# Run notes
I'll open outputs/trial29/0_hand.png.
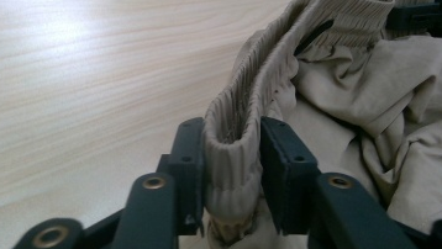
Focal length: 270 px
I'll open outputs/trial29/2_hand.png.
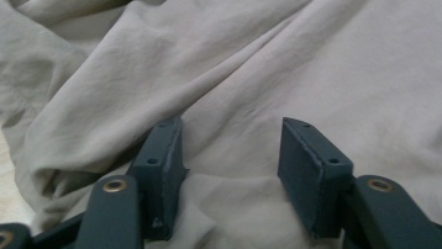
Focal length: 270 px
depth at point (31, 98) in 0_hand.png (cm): 17
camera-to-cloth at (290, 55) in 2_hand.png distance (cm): 15
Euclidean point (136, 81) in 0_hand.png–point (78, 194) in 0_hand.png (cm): 10
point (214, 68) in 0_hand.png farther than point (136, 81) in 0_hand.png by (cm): 5
